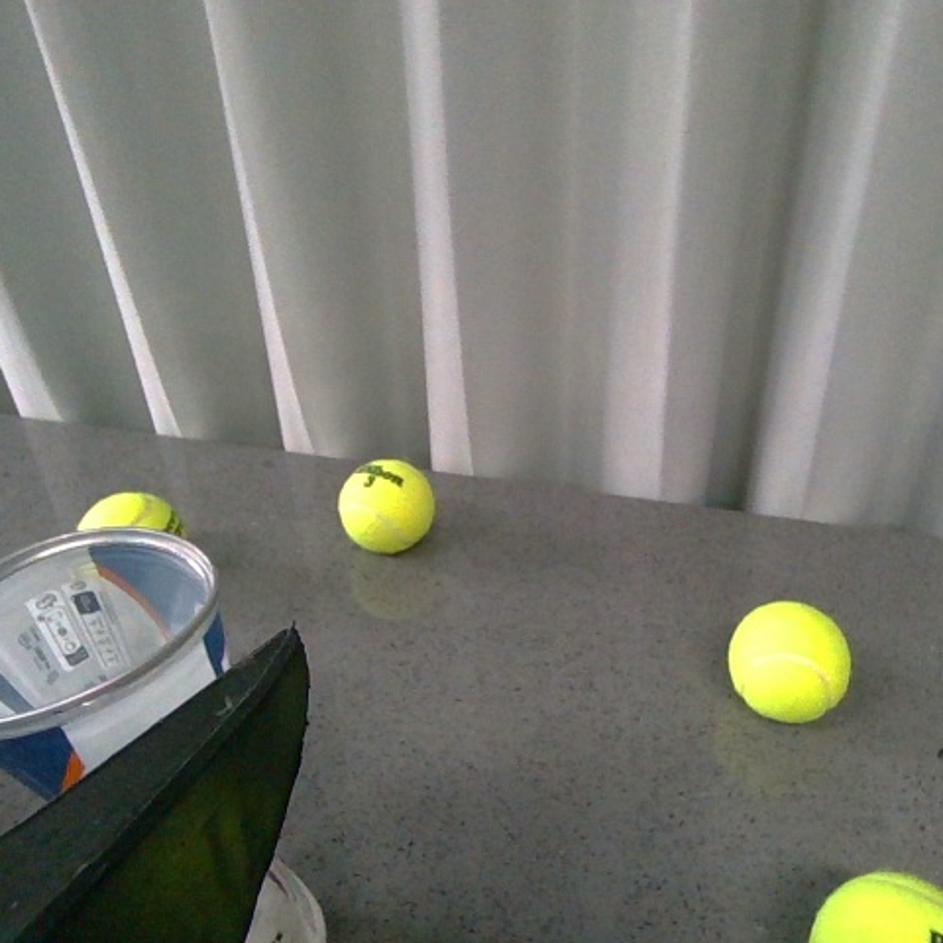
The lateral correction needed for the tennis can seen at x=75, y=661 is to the left.
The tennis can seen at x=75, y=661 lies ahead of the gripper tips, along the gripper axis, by 108 mm.
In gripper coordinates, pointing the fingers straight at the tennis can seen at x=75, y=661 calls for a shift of 161 mm left and 103 mm down.
